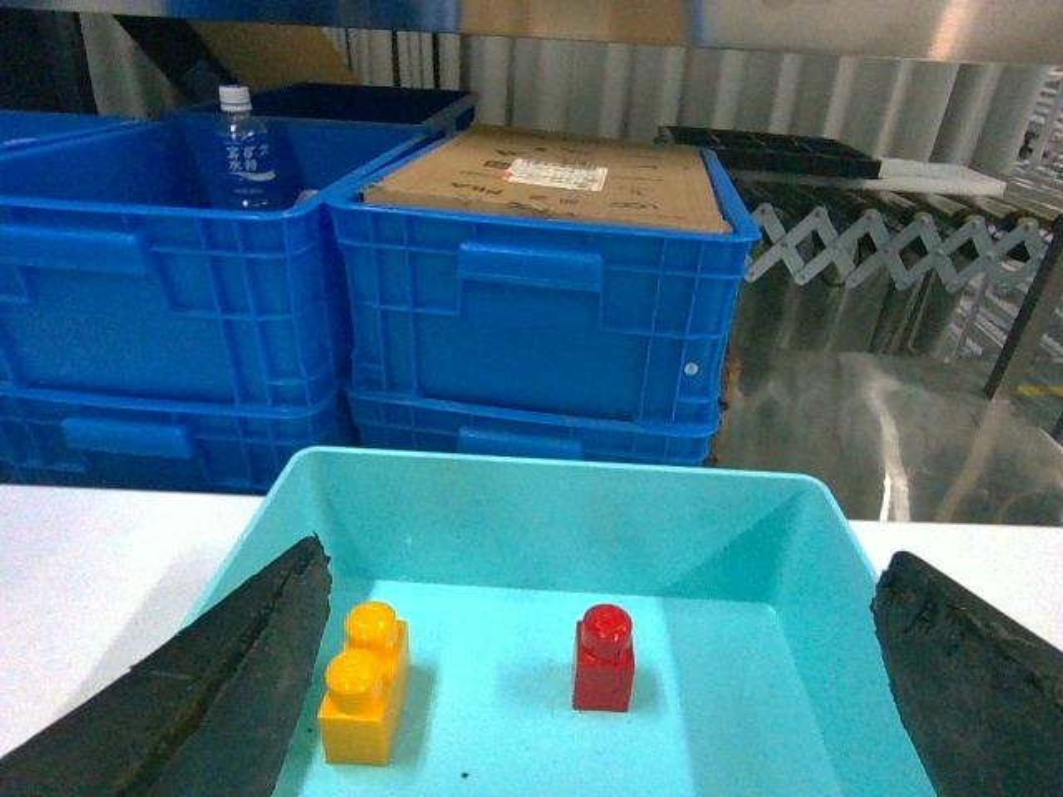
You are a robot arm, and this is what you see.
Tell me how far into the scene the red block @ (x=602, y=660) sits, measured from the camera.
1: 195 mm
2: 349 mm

2

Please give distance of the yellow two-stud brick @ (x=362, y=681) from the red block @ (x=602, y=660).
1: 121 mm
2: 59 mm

1

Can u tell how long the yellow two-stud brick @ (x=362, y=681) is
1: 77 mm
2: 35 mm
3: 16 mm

1

